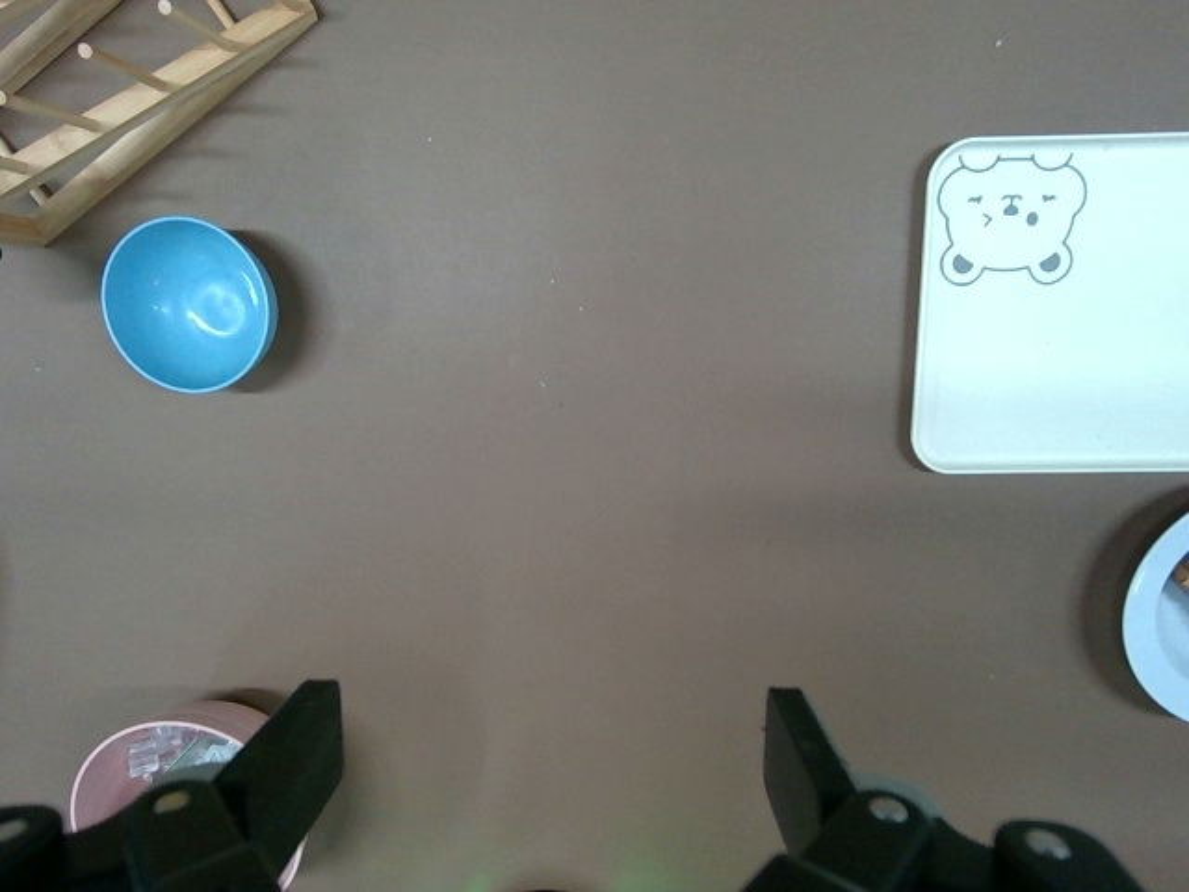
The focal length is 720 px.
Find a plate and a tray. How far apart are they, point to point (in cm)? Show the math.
Plate: pixel (1158, 604), depth ≈ 60.3 cm
Tray: pixel (1054, 264), depth ≈ 57.7 cm
Offset in the image plane ≈ 29.9 cm
Depth offset = 60.3 - 57.7 = 2.6 cm
Total distance = √(offset in the image plane² + depth offset²) = √(29.9² + 2.6²) = 30.0 cm
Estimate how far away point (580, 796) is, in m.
0.683
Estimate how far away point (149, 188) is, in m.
0.593
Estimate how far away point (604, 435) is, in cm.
61.8
